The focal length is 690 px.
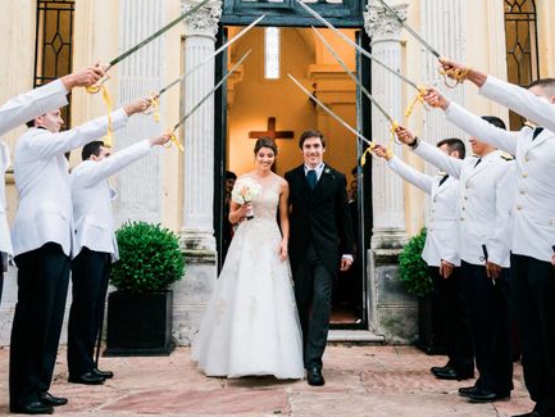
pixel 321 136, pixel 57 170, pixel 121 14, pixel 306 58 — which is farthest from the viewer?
pixel 306 58

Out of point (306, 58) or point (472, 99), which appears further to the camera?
point (306, 58)

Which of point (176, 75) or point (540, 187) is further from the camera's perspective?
point (176, 75)

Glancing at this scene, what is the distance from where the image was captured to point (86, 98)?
8.86 m

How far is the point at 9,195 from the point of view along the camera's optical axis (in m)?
8.67

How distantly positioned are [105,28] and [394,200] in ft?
14.1

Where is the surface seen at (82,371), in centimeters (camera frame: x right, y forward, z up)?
(-173, 618, -144)

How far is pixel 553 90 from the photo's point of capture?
4402 millimetres

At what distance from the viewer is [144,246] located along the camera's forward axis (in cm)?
761

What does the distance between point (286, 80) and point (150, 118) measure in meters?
9.21

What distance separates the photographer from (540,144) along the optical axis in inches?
171

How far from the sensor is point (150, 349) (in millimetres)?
7633

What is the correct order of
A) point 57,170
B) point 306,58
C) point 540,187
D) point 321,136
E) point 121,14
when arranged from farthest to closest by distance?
1. point 306,58
2. point 121,14
3. point 321,136
4. point 57,170
5. point 540,187

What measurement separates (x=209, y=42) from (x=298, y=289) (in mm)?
4005

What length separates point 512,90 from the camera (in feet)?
12.2

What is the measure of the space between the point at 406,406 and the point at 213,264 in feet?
12.8

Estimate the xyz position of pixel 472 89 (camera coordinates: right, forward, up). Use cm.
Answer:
(255, 888, 156)

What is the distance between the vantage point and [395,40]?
350 inches

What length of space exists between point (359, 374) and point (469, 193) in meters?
1.99

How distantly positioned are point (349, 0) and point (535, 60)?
2698 millimetres

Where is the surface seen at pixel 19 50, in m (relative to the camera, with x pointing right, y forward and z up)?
(-3.32, 8.93, 2.03)

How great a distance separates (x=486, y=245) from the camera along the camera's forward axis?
5.38 metres

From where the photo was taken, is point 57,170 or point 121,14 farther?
point 121,14
